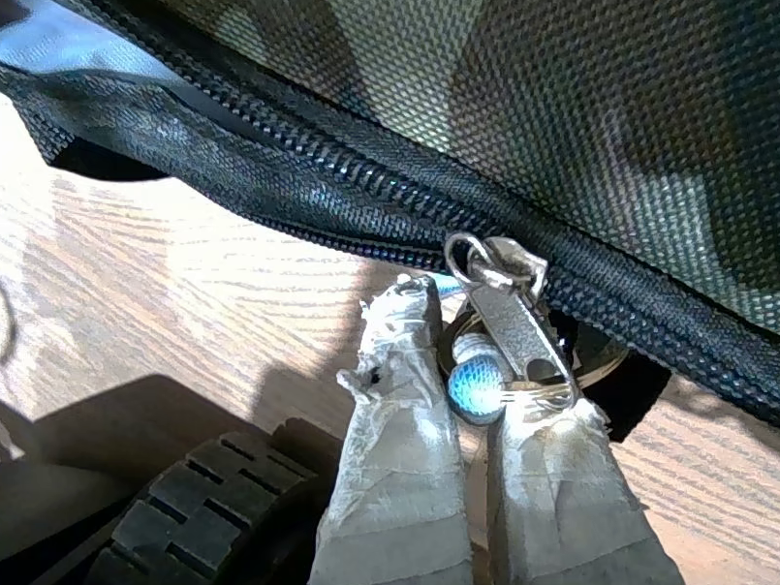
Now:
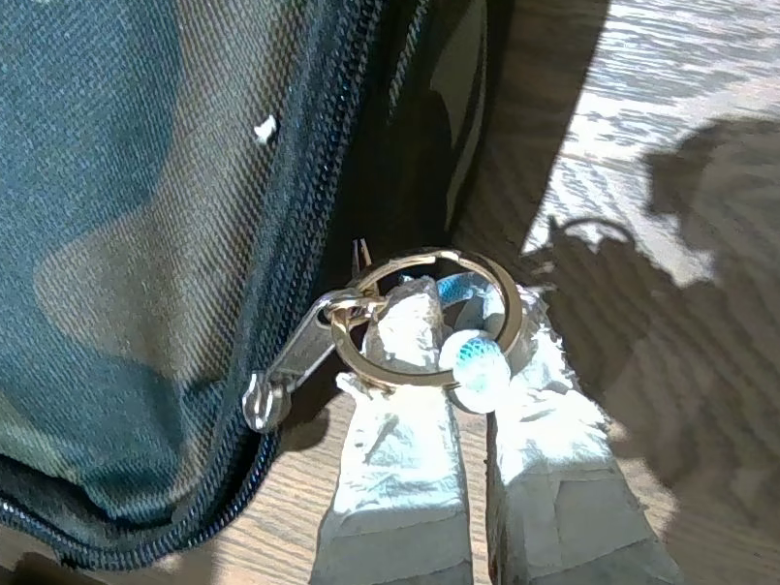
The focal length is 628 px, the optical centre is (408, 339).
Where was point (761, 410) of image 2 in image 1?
out of view
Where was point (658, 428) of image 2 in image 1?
out of view
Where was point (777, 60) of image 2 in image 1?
out of view
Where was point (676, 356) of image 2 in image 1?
out of view
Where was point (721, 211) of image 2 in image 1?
out of view
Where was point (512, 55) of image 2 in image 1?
out of view
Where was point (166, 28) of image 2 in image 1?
out of view
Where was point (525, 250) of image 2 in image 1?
out of view
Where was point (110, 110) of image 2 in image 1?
out of view
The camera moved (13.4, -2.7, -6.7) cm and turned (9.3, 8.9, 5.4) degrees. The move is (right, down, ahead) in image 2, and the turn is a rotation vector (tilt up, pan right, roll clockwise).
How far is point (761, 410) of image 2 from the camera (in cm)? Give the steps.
Match in image 1: out of view, so can't triangulate
Depth ≈ 26.4 cm
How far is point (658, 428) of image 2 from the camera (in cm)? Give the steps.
Match in image 1: out of view, so can't triangulate
Depth ≈ 27.7 cm
